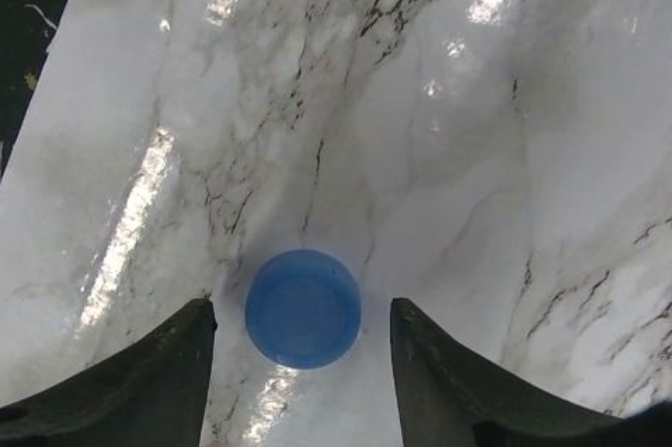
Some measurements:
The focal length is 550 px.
**whats the distance gripper tips -> the blue cap at [305, 303]
Answer in centimetres.**
0.3

